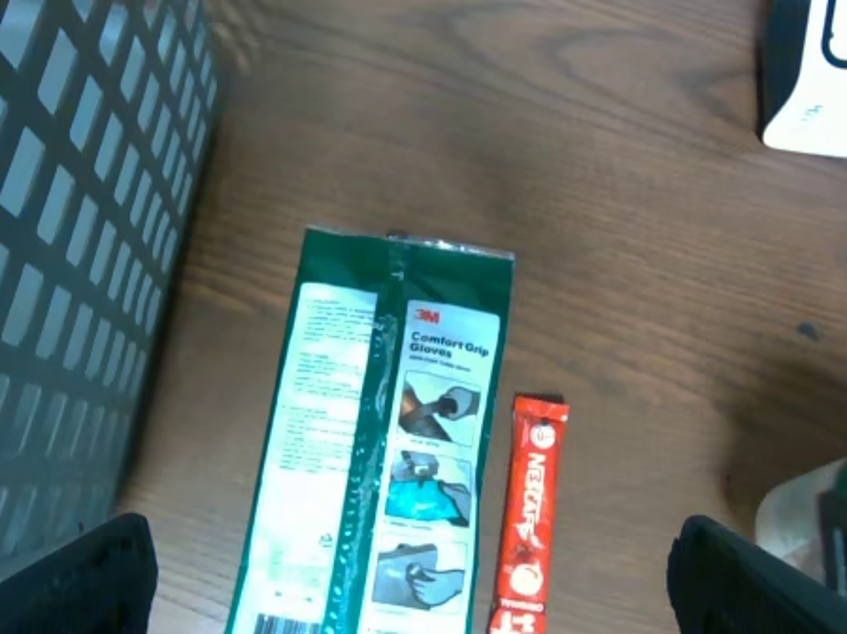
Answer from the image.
Q: Using pixel coordinates with the origin at the top-left corner, does the orange packet at (523, 504) have a smaller x value than the long green glove package? Format: JSON
A: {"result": "no"}
Q: In a frame centered on the orange packet at (523, 504) with image x pointing right, is the x coordinate of the long green glove package positive or negative? Format: JSON
A: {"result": "negative"}
